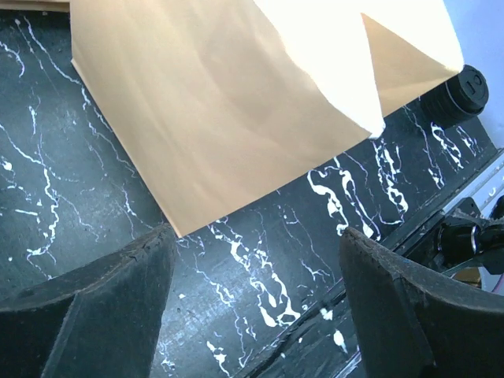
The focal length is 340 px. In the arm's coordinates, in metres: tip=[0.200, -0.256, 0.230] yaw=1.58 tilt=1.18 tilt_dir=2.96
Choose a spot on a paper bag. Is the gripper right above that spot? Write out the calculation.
Paper bag: at (234, 87)
Where the gripper would land: (166, 260)
Gap right in the picture ≈ -0.016 m (measured in the arm's xy plane; from this camera angle, the point appears right of the landing spot)
Gap up in the picture ≈ 0.061 m
Picture right, in the arm's axes = (cos(yaw), sin(yaw)) = (cos(1.58), sin(1.58)) = (-0.009, 1.000)
Picture up, in the arm's axes = (-sin(yaw), cos(yaw)) = (-1.000, -0.009)
Move = gap right × picture right + gap up × picture up = -0.016 × (-0.009, 1.000) + 0.061 × (-1.000, -0.009) = (-0.061, -0.017) m
Target = tip + move = (0.200, -0.256) + (-0.061, -0.017) = (0.139, -0.273) m
Length of the move = √((-0.061)² + (-0.017)²) = 0.063 m
Lined up (within 0.02 m)? 0.063 ≥ 0.02, so no
